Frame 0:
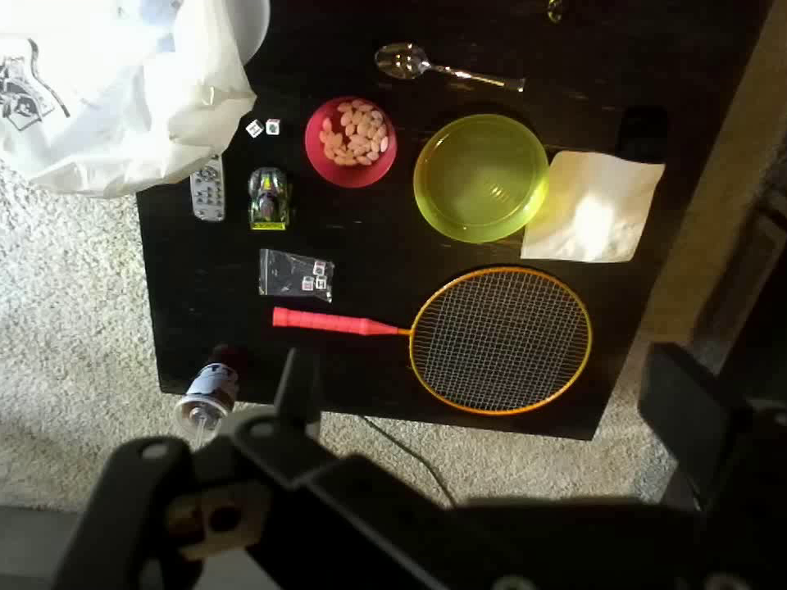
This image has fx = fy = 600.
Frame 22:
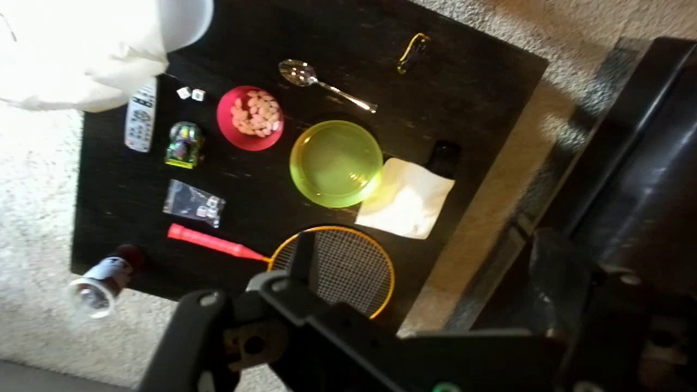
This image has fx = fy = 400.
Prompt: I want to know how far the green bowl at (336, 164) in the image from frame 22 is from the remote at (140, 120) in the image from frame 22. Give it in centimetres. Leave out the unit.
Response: 38.7

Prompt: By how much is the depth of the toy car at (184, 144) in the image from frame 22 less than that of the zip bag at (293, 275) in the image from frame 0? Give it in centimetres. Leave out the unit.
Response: 17.9

